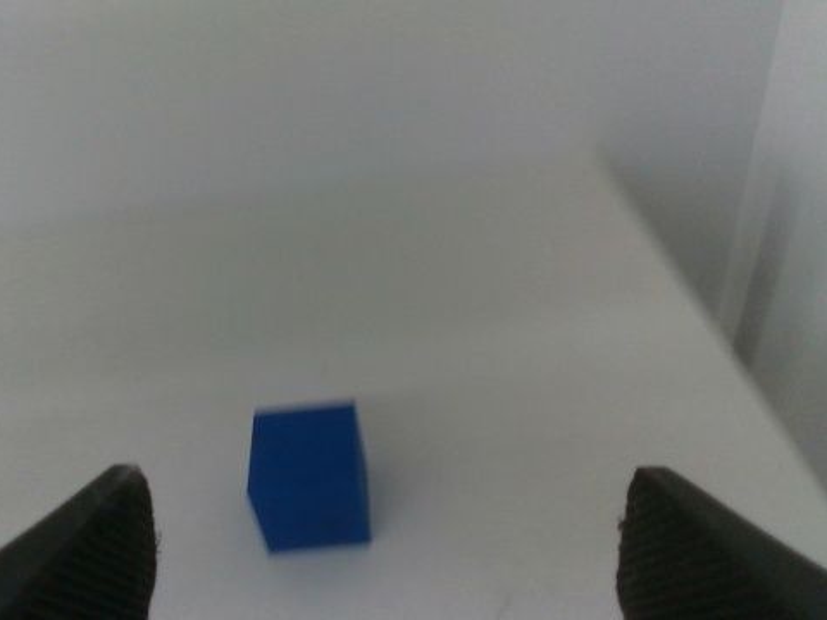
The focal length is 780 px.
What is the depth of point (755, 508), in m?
0.36
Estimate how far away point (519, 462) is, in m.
0.40
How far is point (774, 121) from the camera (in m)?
0.61
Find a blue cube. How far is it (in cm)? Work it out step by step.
Location: (307, 467)
Edges: (299, 407), (313, 546)
Apparent span = √((313 - 299)² + (546 - 407)²) = 140 px
Real span ≈ 6.5 cm
Distance from the camera = focal length × real span / apparent span = 780 × 6.5 / 140 = 36.2 cm
